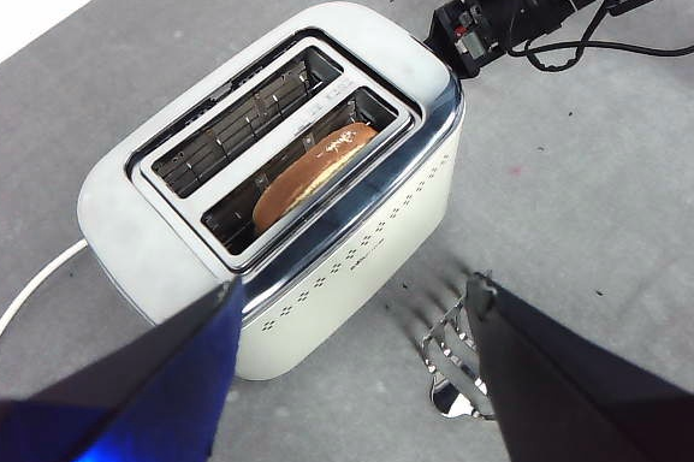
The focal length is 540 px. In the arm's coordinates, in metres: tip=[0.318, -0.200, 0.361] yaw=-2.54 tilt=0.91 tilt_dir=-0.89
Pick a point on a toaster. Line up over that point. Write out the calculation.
Toaster: at (167, 202)
Going straight down, the gripper lands at: (403, 447)
Gap right in the image ≈ -0.135 m
Gap up in the image ≈ 0.120 m
Image right, in the arm's axes = (cos(yaw), sin(yaw)) = (cos(-2.54), sin(-2.54)) = (-0.824, -0.566)
Image up, in the arm's axes = (-sin(yaw), cos(yaw)) = (0.566, -0.824)
Move = gap right × image right + gap up × image up = -0.135 × (-0.824, -0.566) + 0.120 × (0.566, -0.824) = (0.179, -0.022) m
Goal = tip + move = (0.318, -0.200) + (0.179, -0.022) = (0.497, -0.222) m
Length of the move = √(0.179² + (-0.022)²) = 0.180 m
Already lined up (within 0.02 m)? 0.180 ≥ 0.02, so no
